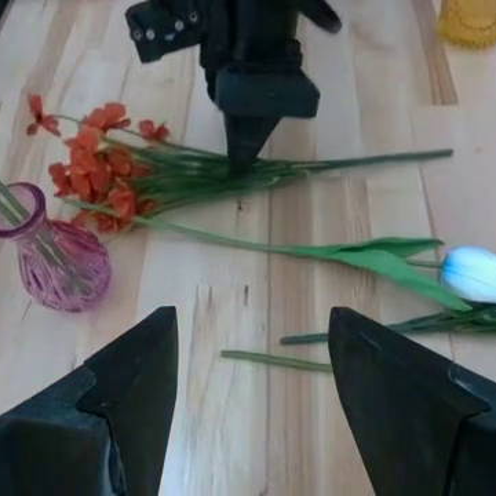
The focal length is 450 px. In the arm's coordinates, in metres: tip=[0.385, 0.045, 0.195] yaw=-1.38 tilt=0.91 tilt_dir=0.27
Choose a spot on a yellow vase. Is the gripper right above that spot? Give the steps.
Yellow vase: at (473, 21)
Going straight down, the gripper lands at: (263, 450)
Gap right in the image: about 0.213 m
Gap up in the image: about 0.353 m
Image right, in the arm's axes = (cos(yaw), sin(yaw)) = (cos(-1.38), sin(-1.38)) = (0.190, -0.982)
Image up, in the arm's axes = (-sin(yaw), cos(yaw)) = (0.982, 0.190)
Move = gap right * image right + gap up * image up = 0.213 * (0.190, -0.982) + 0.353 * (0.982, 0.190) = (0.387, -0.142) m
Goal = tip + move = (0.385, 0.045) + (0.387, -0.142) = (0.772, -0.097) m
Distance to move = sqrt(0.387^2 + (-0.142)^2) = 0.412 m
Lined up (within 0.02 m)? 0.412 >= 0.02, so no
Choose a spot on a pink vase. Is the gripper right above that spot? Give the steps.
Pink vase: at (65, 284)
Going straight down, the gripper lands at: (263, 450)
Gap right in the image: about -0.124 m
Gap up in the image: about 0.095 m
Image right, in the arm's axes = (cos(yaw), sin(yaw)) = (cos(-1.38), sin(-1.38)) = (0.190, -0.982)
Image up, in the arm's axes = (-sin(yaw), cos(yaw)) = (0.982, 0.190)
Move = gap right * image right + gap up * image up = -0.124 * (0.190, -0.982) + 0.095 * (0.982, 0.190) = (0.070, 0.140) m
Goal = tip + move = (0.385, 0.045) + (0.070, 0.140) = (0.455, 0.185) m
Distance to move = sqrt(0.070^2 + 0.140^2) = 0.157 m
Lined up (within 0.02 m)? 0.157 >= 0.02, so no
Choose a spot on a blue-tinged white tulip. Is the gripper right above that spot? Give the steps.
Blue-tinged white tulip: at (478, 274)
Going straight down, the gripper lands at: (263, 450)
Gap right in the image: about 0.144 m
Gap up in the image: about 0.098 m
Image right, in the arm's axes = (cos(yaw), sin(yaw)) = (cos(-1.38), sin(-1.38)) = (0.190, -0.982)
Image up, in the arm's axes = (-sin(yaw), cos(yaw)) = (0.982, 0.190)
Move = gap right * image right + gap up * image up = 0.144 * (0.190, -0.982) + 0.098 * (0.982, 0.190) = (0.124, -0.123) m
Goal = tip + move = (0.385, 0.045) + (0.124, -0.123) = (0.509, -0.078) m
Distance to move = sqrt(0.124^2 + (-0.123)^2) = 0.175 m
Lined up (within 0.02 m)? 0.175 >= 0.02, so no
